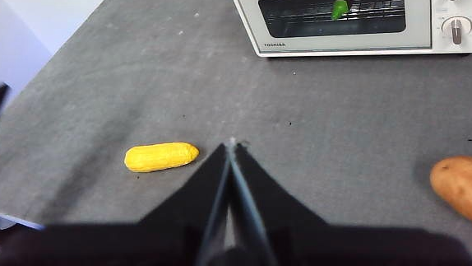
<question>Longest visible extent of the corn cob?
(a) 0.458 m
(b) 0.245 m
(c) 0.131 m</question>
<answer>c</answer>
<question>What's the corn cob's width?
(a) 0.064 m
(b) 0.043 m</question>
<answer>b</answer>
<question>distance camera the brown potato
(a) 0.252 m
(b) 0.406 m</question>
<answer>b</answer>
